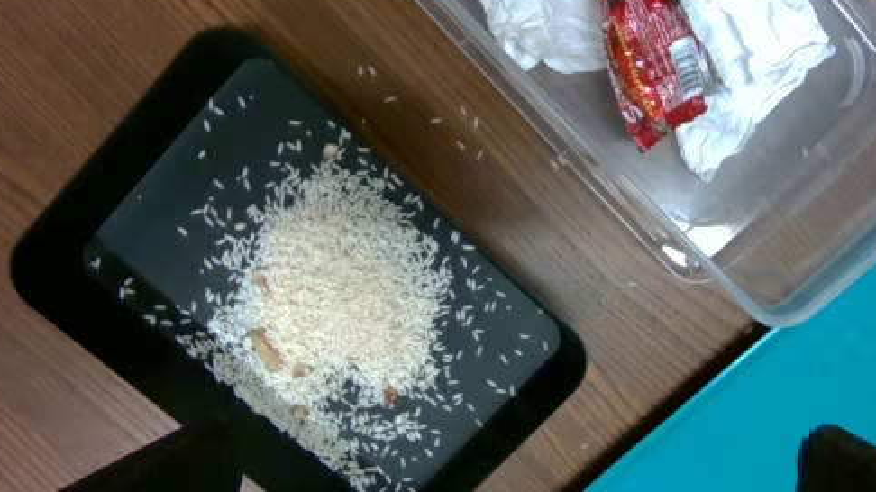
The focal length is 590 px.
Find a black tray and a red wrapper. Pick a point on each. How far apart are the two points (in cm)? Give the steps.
Black tray: at (101, 240), depth ≈ 34.0 cm
Red wrapper: at (658, 69), depth ≈ 31.7 cm
Gap across the image ≈ 33.4 cm
Depth gap = 34.0 - 31.7 = 2.3 cm
Straight-line distance = sqrt(gap across the image^2 + depth gap^2) = sqrt(33.4^2 + 2.3^2) = 33.5 cm
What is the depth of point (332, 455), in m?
0.367
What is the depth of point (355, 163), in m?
0.340
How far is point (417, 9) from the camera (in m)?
0.333
